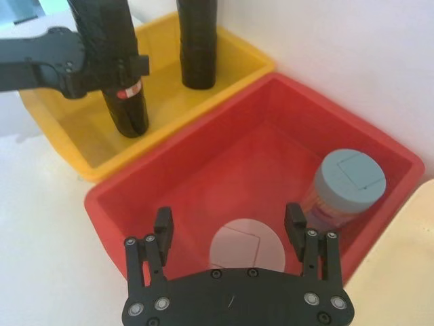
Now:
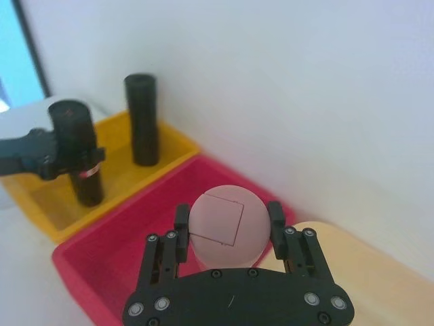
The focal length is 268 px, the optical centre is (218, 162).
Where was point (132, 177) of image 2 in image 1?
[182, 103]
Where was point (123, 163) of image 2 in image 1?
[170, 85]
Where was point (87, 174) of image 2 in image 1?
[126, 93]
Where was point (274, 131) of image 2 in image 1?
[422, 23]
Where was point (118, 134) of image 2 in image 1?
[164, 46]
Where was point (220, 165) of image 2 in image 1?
[306, 87]
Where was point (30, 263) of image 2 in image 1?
[66, 202]
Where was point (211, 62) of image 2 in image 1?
out of view
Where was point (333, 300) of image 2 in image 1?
on the gripper
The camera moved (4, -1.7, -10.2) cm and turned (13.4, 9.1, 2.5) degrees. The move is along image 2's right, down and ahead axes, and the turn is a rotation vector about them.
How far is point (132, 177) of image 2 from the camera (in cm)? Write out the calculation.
Match in image 1: (182, 103)
Lens distortion: small
Corrected for the turn = (182, 103) rotated by (-13.4, -9.1, -2.5) degrees = (137, 168)
Parallax in y = 168 − 177 = -9 px, too small to triangulate
Depth by eye ≈ 45.1 cm
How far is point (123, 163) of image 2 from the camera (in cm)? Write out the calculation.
Match in image 1: (170, 85)
Lens distortion: small
Corrected for the turn = (170, 85) rotated by (-13.4, -9.1, -2.5) degrees = (125, 151)
Parallax in y = 151 − 163 = -12 px
Pixels from centre = 151 − 162 = -11 px
Depth = (focal length × move down − pixels from centre × move ahead) ÷ parallax = (268 × (-1.7) − (-11) × (-10.2)) ÷ (-12) = (-455.6 − 112.2) ÷ (-12) = -567.8 ÷ (-12) = 47.3 cm
